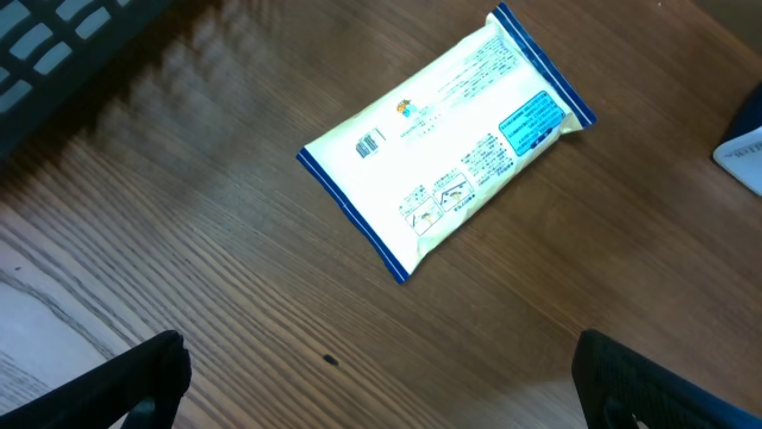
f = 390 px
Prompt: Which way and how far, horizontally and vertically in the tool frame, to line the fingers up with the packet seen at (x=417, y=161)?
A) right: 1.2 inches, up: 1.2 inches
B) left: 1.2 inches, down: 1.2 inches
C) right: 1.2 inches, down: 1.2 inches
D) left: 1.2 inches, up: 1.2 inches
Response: C

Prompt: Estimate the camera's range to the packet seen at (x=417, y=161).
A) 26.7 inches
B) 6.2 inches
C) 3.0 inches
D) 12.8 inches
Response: D

